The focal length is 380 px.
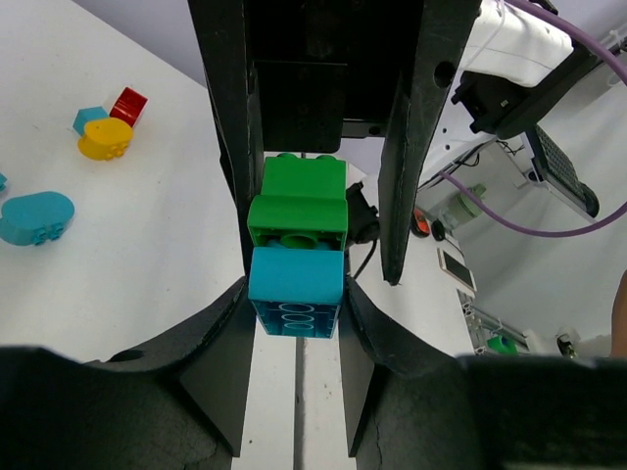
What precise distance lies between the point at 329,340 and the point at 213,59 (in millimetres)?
510

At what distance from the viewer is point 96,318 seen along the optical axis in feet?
1.273

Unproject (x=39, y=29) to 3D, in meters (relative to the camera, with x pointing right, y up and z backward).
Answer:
(-0.383, 0.292, -0.534)

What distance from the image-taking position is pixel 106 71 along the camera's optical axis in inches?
22.70

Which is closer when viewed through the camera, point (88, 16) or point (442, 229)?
point (88, 16)

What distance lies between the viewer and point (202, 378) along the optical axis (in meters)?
0.075

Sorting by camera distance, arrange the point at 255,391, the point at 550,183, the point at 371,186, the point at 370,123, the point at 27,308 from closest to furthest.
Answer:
the point at 370,123 < the point at 27,308 < the point at 255,391 < the point at 371,186 < the point at 550,183

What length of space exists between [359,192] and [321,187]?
0.467 m

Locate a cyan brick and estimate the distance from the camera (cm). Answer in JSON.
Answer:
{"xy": [295, 279], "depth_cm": 12.7}

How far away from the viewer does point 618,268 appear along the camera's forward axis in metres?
1.287

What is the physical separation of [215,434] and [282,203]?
0.073m

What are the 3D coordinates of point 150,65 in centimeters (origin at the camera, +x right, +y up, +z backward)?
(-27.9, 29.7, -65.5)

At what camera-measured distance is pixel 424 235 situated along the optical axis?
1.005m

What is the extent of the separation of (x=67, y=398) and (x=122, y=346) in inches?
15.79

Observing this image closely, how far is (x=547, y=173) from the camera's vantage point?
2.266ft

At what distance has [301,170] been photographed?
0.144 m

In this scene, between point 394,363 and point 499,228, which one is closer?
point 394,363

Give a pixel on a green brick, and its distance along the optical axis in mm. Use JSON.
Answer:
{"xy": [297, 201], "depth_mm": 132}

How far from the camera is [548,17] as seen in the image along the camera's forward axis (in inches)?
13.89
